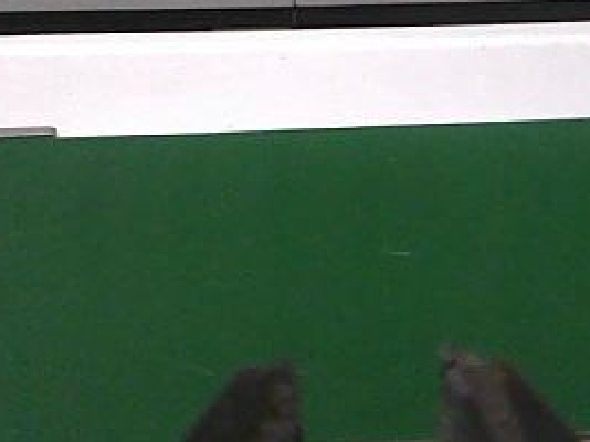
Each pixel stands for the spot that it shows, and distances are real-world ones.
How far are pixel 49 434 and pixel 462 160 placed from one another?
7.23 inches

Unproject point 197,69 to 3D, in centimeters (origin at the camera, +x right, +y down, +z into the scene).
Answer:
(-5.1, -8.0, 57.5)

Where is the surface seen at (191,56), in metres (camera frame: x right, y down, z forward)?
(-0.056, -0.088, 0.583)

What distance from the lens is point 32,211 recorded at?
1.331 ft

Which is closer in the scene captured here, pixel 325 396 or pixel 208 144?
pixel 325 396

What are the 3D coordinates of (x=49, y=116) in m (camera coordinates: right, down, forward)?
(-0.122, -0.053, 0.550)

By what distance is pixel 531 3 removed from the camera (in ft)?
1.969

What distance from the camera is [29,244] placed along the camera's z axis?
15.52 inches

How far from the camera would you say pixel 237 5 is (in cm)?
60.0

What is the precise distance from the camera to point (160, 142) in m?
0.431

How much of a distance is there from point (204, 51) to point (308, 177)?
0.195m

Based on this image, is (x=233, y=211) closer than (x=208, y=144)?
Yes

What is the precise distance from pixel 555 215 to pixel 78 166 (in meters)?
0.182

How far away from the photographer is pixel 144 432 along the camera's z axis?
0.336m

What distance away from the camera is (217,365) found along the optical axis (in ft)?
1.159

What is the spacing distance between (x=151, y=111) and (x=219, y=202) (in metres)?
0.159

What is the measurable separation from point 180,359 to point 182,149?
0.103 m

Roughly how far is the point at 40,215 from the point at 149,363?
83mm

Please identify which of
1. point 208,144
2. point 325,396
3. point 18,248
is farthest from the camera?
point 208,144

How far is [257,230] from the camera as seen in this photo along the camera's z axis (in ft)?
1.295

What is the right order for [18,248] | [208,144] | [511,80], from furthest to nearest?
[511,80] > [208,144] > [18,248]

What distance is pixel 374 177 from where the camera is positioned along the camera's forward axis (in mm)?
413
